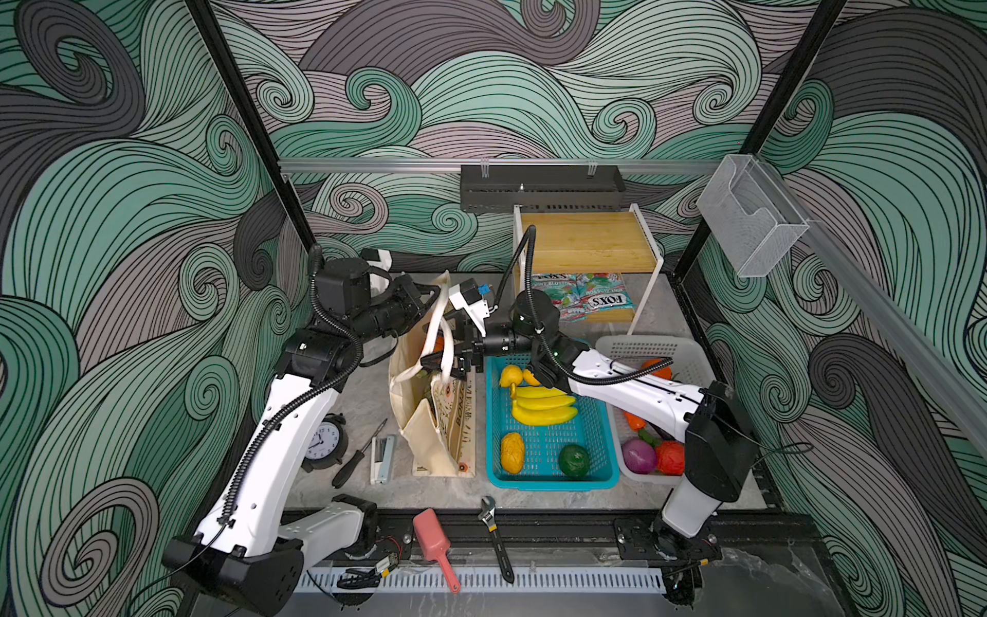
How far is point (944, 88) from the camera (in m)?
0.555
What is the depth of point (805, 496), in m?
0.796
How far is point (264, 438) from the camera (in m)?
0.409
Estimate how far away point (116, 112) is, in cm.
57.0
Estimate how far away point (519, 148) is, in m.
0.956
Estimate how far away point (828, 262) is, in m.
0.702
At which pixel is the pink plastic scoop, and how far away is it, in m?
(433, 538), 0.732 m
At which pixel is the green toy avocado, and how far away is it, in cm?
(573, 459), 80.5 cm
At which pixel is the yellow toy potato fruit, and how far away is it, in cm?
(513, 451), 81.9 cm
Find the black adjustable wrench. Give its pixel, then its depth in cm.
(487, 513), 77.5 cm
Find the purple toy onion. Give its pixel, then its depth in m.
(639, 456), 0.797 m
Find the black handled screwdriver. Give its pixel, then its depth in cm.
(356, 459), 84.5 cm
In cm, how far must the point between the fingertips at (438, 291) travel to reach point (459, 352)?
14.8
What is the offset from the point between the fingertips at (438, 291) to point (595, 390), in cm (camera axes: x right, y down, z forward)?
24.9, 15.2, -12.0
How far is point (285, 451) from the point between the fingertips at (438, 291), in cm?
35.2
